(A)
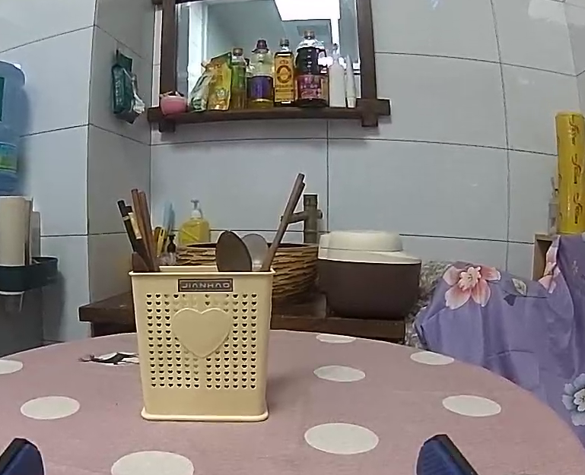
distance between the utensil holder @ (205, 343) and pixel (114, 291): 0.94 meters
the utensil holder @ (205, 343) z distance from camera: 0.44 meters
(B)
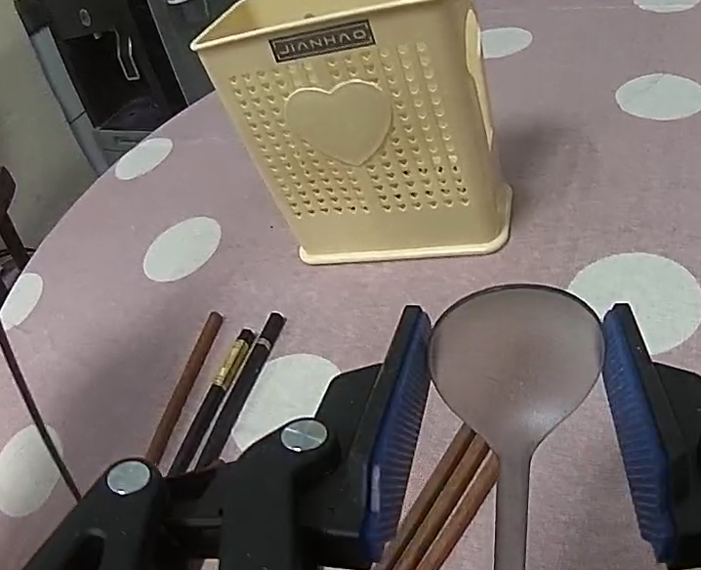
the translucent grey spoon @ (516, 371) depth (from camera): 0.12 meters
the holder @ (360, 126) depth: 0.29 meters
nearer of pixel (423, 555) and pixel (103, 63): Pixel (423, 555)
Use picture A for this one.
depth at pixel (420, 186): 1.43 meters
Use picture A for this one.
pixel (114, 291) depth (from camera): 1.28 meters
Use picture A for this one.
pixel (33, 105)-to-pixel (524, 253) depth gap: 0.25 meters
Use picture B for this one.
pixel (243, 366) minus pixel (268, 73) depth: 0.05 meters
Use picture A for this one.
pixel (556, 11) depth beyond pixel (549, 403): 0.53 meters
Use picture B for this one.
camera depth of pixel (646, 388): 0.09 meters
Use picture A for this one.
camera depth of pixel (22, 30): 1.15 meters
